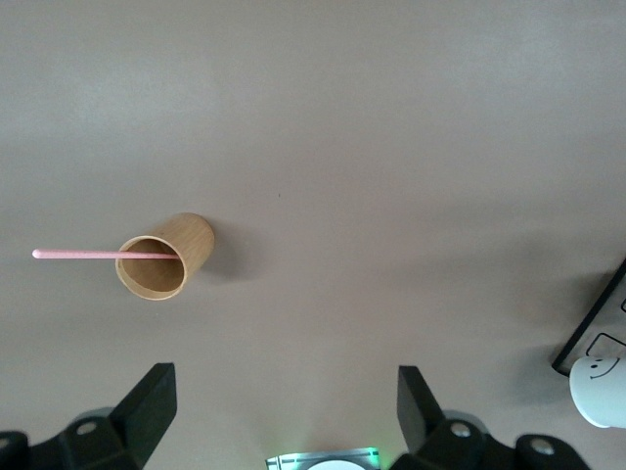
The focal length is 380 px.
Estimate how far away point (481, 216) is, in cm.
54.4
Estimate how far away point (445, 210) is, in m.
0.54
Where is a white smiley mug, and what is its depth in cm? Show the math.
Location: (597, 377)
Opposite edges: (597, 357), (597, 426)
Span in pixels = 426 - 357 = 69 px
Physical span ≈ 9.0 cm
Depth = focal length · physical span / span in pixels = 380 · 9.0 / 69 = 49.6 cm
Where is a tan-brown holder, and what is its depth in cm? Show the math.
Location: (186, 235)
Opposite edges: (123, 283), (214, 234)
Span in pixels = √((214 - 123)² + (283 - 234)²) = 103 px
Physical span ≈ 13.8 cm
Depth = focal length · physical span / span in pixels = 380 · 13.8 / 103 = 50.9 cm
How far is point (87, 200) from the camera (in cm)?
53.9
